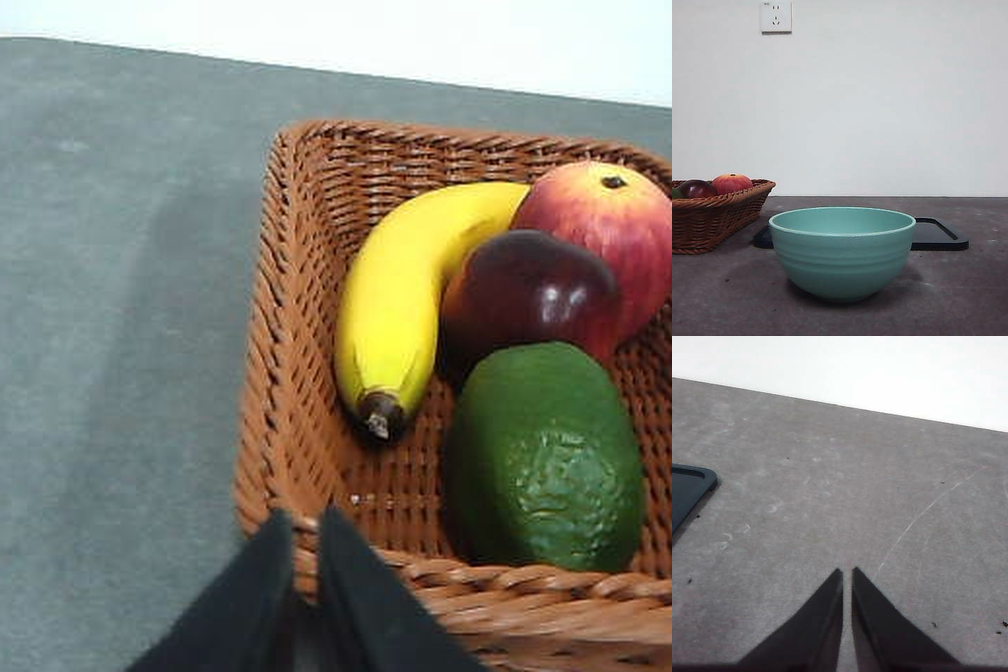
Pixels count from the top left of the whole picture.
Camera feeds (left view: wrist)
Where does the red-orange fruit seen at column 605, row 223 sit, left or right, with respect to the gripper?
right
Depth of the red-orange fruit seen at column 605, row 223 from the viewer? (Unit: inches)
13.2 inches
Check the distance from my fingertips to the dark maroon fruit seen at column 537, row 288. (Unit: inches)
7.8 inches
